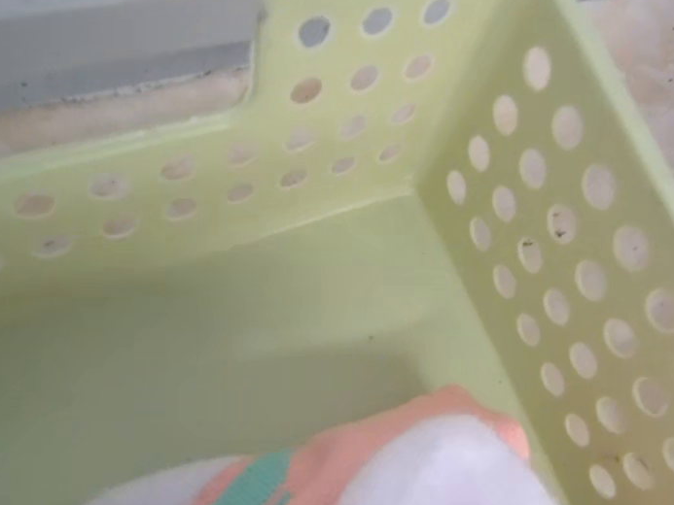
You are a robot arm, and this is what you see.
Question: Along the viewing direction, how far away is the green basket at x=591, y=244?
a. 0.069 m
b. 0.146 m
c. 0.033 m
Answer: b

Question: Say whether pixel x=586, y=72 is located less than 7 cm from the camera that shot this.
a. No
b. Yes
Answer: a

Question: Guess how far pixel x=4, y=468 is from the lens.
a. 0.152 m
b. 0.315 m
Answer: a

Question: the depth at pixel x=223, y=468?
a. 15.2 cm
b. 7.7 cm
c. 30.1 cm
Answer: a

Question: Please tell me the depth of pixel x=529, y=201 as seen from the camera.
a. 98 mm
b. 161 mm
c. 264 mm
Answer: b

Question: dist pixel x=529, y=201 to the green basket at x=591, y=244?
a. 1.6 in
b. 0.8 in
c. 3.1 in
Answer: b

